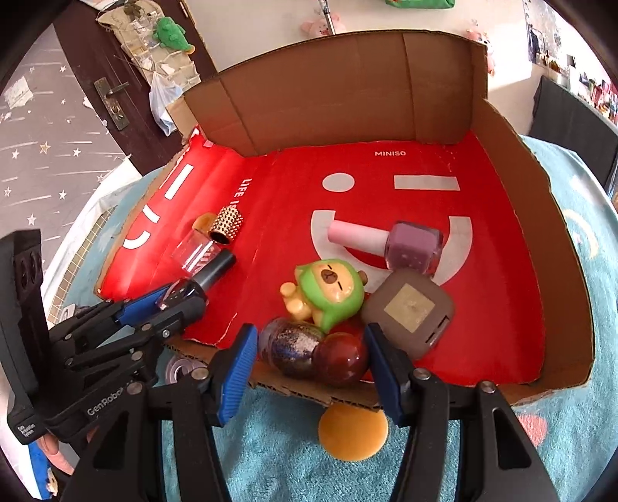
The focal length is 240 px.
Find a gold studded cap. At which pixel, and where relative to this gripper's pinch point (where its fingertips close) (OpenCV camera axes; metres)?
(227, 223), offset (-0.076, -0.077, 0.076)

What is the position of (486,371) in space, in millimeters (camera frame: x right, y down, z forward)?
(105, 62, 102)

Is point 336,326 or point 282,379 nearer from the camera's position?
point 282,379

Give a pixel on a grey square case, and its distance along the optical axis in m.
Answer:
(409, 309), 0.124 m

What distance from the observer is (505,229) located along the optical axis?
131 millimetres

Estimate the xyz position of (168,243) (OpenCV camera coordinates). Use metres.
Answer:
(-0.155, -0.027, 0.228)

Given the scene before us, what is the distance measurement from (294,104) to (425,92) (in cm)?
14.8

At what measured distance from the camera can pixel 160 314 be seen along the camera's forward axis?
5.12 inches

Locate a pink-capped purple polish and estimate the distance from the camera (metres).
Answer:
(387, 243), 0.144 metres

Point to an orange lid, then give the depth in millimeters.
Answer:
(353, 435), 99 millimeters

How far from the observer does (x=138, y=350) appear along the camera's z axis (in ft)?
0.31

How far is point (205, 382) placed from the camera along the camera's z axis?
0.231 feet

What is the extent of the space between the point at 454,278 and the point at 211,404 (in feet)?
0.52

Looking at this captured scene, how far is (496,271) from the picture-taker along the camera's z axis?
12.9 centimetres

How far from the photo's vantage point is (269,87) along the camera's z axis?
0.692 feet

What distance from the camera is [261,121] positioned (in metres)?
0.26

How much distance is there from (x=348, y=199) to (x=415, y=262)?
0.10 meters

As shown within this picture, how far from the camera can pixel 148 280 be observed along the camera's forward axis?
208 millimetres

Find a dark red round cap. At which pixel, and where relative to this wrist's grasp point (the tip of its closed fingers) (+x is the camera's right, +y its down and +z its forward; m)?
(342, 359), offset (0.013, 0.002, -0.034)

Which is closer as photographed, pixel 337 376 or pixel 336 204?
pixel 337 376

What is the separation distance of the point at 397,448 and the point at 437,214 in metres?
0.18

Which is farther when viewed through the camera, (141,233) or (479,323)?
(141,233)
